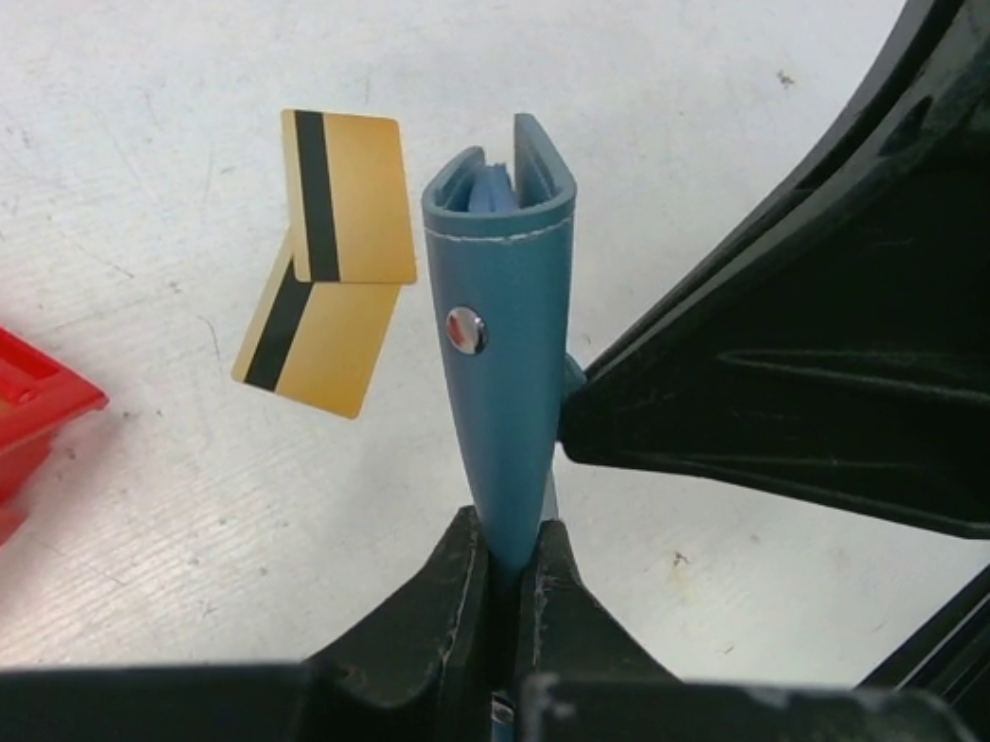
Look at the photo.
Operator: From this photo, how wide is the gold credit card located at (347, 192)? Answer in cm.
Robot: It measures about 5.3cm.
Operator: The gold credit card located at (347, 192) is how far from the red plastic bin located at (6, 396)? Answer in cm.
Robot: About 16.6cm.
